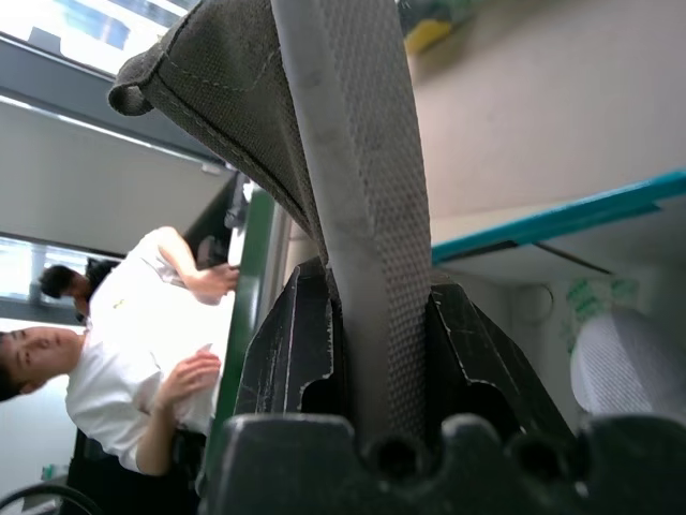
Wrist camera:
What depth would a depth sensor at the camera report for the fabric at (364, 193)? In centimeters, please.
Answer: 6.1 centimeters
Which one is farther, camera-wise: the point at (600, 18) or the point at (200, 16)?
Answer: The point at (600, 18)
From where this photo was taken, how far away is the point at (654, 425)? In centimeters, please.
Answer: 5.6 centimeters
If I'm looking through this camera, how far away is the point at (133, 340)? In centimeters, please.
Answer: 100.4 centimeters
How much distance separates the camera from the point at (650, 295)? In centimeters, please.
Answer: 18.6 centimeters
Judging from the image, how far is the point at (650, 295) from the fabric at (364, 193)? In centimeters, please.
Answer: 18.6 centimeters
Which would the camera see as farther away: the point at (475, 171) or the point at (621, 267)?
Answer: The point at (475, 171)
